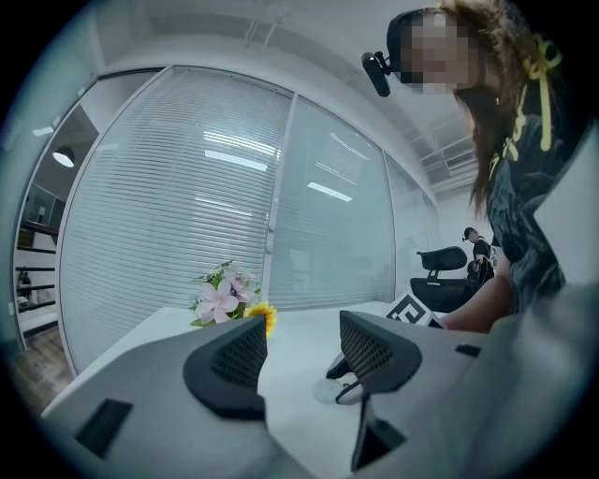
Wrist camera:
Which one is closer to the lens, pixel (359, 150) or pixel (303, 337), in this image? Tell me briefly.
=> Going with pixel (303, 337).
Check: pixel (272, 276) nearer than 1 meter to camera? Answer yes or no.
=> Yes.
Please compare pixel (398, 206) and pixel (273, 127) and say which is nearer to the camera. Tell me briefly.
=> Should be pixel (273, 127).
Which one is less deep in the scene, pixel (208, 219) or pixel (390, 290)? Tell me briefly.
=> pixel (208, 219)
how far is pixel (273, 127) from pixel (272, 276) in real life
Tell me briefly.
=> Best guess: 0.890 meters.
